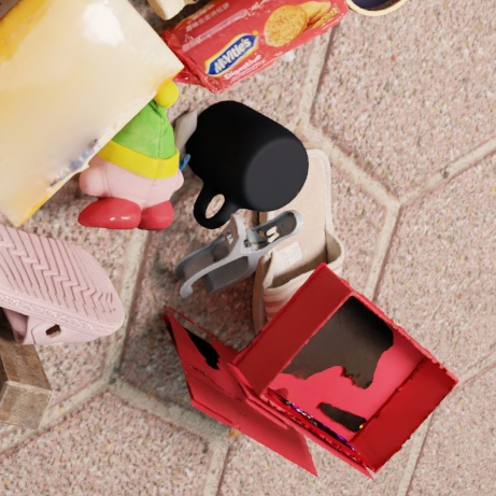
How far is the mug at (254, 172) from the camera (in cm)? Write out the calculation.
Edge pixels: (220, 101), (219, 228)
True size ≈ 12.0 cm
Size in pixels = √((220 − 219)² + (228 − 101)²) = 127 px
Focal length ≈ 990 px
Depth = focal length × true size / size in pixels = 990 × 12.0 / 127 = 93.5 cm
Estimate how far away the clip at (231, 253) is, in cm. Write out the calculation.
Edge pixels: (185, 297), (285, 210)
True size ≈ 12.9 cm
Size in pixels = √((285 − 185)² + (297 − 210)²) = 133 px
Depth = focal length × true size / size in pixels = 990 × 12.9 / 133 = 96.0 cm
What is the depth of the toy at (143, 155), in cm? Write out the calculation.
Edge pixels: (167, 80), (138, 229)
True size ≈ 13.6 cm
Size in pixels = √((167 − 138)² + (229 − 80)²) = 152 px
Depth = focal length × true size / size in pixels = 990 × 13.6 / 152 = 88.6 cm
